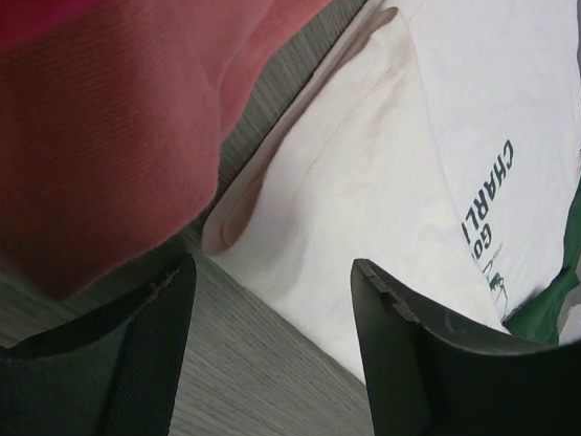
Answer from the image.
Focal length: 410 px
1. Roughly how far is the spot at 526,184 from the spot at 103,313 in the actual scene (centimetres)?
It's about 40 cm.
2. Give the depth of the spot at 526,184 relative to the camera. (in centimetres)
Depth: 39 cm.
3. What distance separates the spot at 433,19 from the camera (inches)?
Maybe 9 in.
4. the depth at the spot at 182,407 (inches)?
Maybe 7 in.
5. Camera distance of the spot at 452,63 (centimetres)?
Roughly 25 cm.
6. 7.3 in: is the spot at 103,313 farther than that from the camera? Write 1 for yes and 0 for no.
0
